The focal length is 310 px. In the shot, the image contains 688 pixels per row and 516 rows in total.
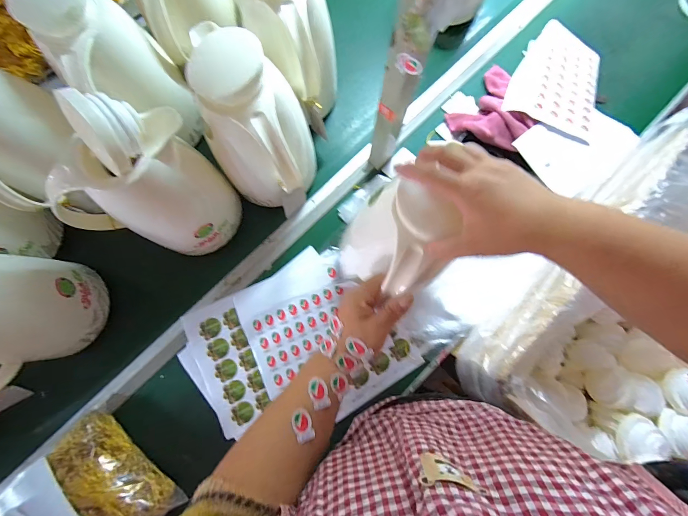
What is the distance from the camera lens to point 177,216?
17.84 inches

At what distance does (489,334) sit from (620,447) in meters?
0.43

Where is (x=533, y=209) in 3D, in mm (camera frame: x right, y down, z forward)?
(153, -39, 253)

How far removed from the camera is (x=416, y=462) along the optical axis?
247mm

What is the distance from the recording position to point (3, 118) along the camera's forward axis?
1.299 feet

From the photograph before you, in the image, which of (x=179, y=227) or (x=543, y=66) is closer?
(x=179, y=227)

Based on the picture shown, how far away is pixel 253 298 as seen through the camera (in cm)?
55.9

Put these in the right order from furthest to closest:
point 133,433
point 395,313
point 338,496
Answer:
point 133,433, point 395,313, point 338,496

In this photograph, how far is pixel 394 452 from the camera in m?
0.29

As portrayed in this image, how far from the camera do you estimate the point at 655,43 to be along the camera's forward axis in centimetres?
70.8

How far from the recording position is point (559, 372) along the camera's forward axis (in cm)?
70.2

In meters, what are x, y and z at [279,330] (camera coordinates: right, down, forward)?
(-0.112, 0.125, 0.546)

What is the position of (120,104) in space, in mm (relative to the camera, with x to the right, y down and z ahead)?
(-235, -162, 330)

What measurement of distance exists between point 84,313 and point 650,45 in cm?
126.4

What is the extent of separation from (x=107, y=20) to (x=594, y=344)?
102.4 cm

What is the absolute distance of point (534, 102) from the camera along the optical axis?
0.58 m

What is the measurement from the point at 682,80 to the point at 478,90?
1.525ft

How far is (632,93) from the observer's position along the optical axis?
70.9cm

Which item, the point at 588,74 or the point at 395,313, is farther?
the point at 588,74

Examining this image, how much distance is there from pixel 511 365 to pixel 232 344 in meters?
0.44

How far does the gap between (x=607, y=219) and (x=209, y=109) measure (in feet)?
1.35

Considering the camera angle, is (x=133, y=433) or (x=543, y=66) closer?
(x=133, y=433)

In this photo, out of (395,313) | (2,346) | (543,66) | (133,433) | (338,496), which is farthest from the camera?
(543,66)
